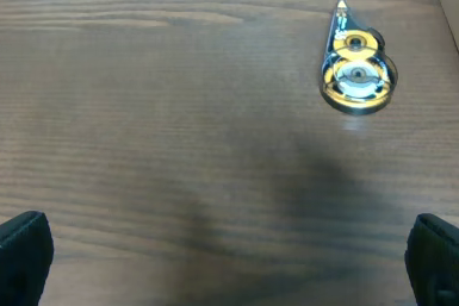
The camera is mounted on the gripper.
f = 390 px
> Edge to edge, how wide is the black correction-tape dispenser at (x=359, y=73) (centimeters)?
4.5 centimeters
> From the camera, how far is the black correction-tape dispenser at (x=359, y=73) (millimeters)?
Maybe 245 millimeters.
